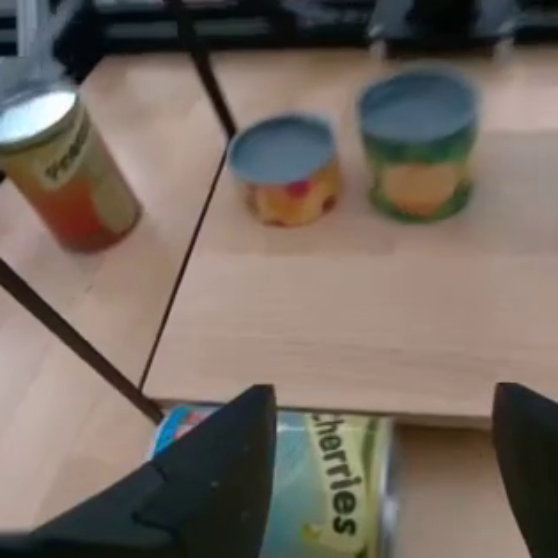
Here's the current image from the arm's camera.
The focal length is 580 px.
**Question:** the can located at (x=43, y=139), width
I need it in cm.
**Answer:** I'd say 5.8 cm.

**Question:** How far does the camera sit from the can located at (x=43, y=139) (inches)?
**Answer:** 13.4 in.

